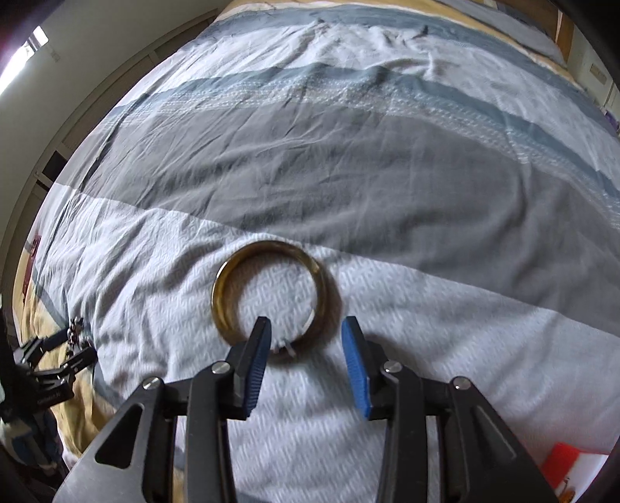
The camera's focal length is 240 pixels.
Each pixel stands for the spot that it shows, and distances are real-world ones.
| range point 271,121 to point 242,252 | 0.141 meters |
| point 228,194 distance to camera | 0.179 meters |
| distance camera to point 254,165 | 0.185 meters |
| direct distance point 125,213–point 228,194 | 0.139 meters |
